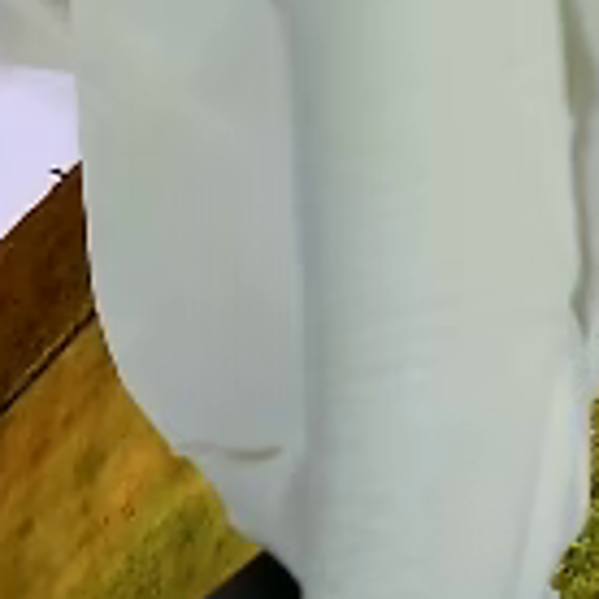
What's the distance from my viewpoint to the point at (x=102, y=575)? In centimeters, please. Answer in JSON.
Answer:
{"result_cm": 49.1}
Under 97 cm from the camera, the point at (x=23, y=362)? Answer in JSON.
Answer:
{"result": true}
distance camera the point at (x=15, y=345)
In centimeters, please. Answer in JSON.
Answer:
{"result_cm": 50.9}
